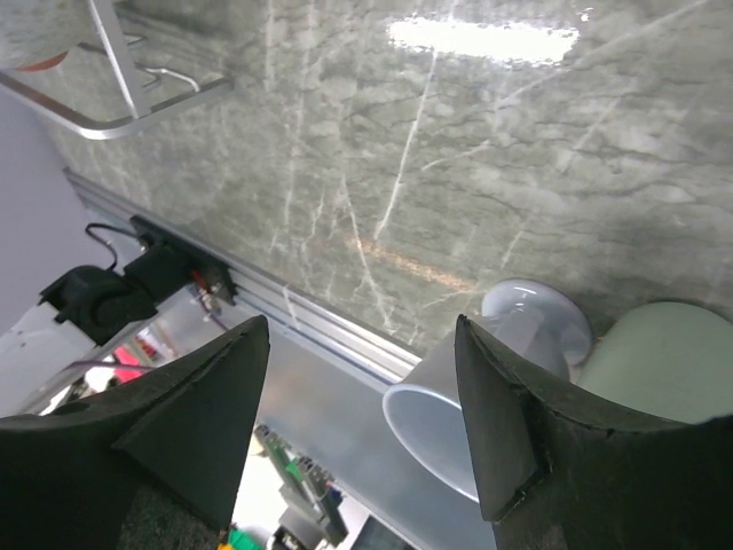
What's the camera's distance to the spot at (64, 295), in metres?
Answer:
0.486
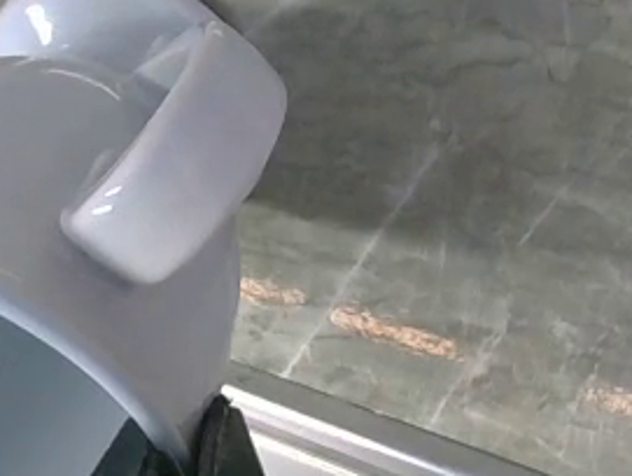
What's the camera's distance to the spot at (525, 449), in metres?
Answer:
0.226
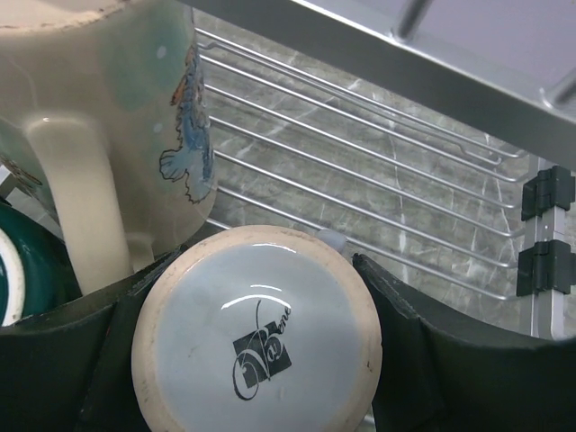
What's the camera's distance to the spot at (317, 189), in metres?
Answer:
0.282
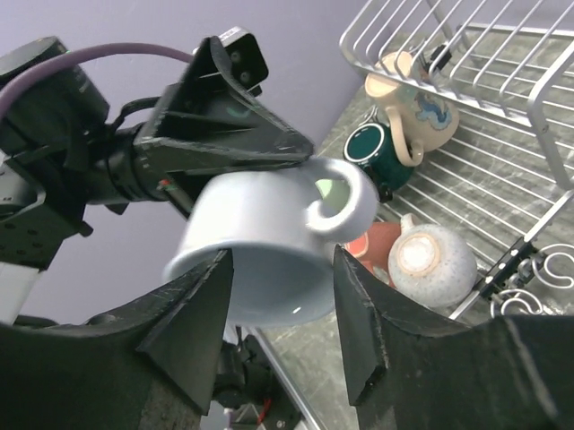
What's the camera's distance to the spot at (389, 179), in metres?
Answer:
0.547
